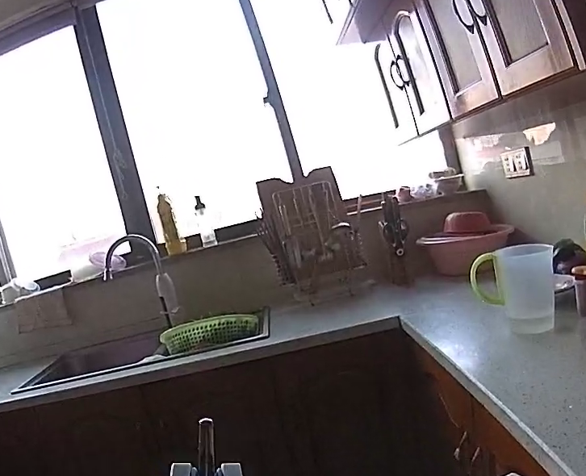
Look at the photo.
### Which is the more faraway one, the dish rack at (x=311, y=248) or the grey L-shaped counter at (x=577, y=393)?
the dish rack

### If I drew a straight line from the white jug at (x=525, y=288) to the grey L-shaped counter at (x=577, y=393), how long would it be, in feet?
1.0 ft

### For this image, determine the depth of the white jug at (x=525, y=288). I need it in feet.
3.0 ft

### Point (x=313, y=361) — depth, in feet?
4.1 ft

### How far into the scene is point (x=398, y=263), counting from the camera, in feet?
5.4 ft

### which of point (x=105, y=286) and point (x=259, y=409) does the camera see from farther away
point (x=105, y=286)

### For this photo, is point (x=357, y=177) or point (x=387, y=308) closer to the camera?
point (x=387, y=308)

